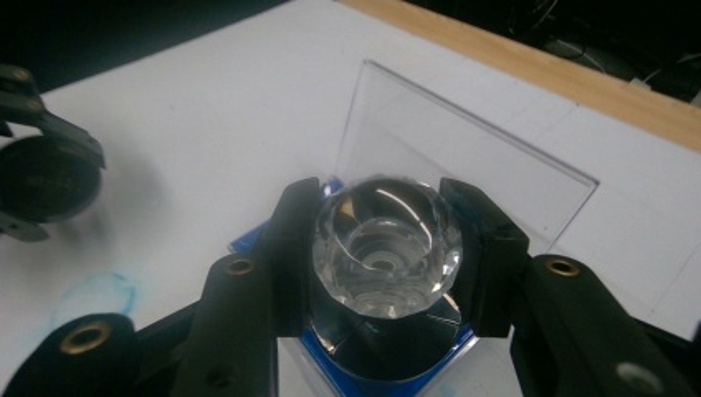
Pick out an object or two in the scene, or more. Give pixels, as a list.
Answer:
- faceted clear stamp [384,245]

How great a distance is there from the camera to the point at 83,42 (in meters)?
0.527

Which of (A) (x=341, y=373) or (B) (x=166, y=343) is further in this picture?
(A) (x=341, y=373)

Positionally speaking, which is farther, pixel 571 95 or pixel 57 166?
pixel 571 95

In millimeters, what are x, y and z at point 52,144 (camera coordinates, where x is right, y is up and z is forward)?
(-178, 33, 213)

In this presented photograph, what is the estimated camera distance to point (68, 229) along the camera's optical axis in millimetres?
259

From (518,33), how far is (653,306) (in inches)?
66.44

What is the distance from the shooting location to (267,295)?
65 millimetres

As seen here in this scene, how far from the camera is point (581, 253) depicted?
219mm

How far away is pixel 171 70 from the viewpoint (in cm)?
40.0

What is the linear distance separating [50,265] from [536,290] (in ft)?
0.962

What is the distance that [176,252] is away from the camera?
239 mm

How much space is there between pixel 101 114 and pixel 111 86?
0.052 metres

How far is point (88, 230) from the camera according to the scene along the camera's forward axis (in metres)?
0.256

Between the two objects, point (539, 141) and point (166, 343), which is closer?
point (166, 343)

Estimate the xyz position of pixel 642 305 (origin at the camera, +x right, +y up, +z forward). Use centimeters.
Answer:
(16.1, -5.8, 19.6)

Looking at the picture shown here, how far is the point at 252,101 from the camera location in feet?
1.147

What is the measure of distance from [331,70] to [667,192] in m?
0.303
